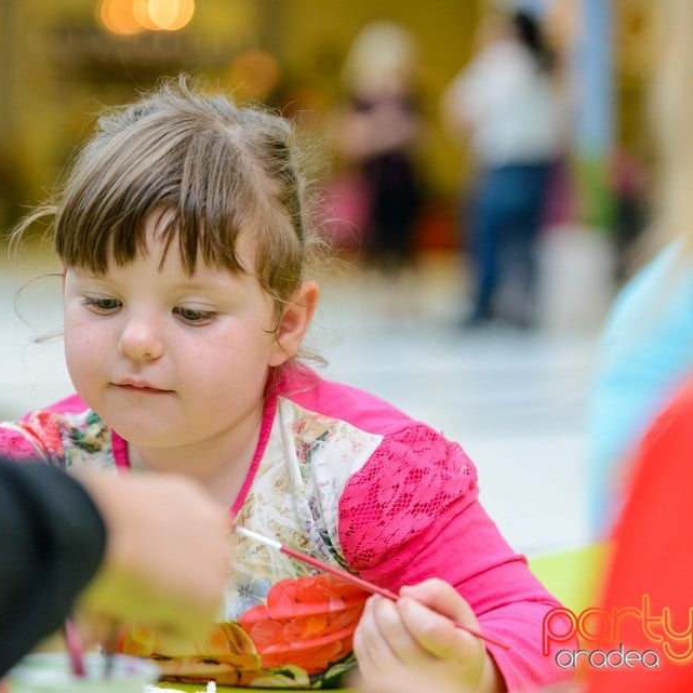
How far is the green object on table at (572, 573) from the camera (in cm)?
372.0
